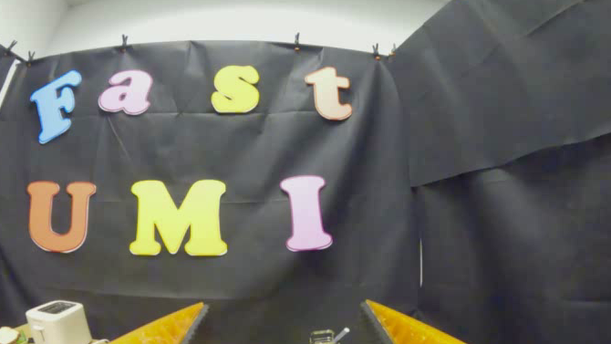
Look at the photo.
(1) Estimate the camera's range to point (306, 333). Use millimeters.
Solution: 930 mm.
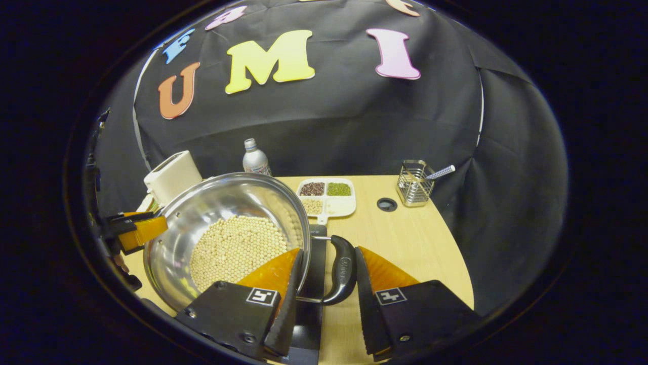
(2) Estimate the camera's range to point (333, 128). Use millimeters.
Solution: 558 mm.
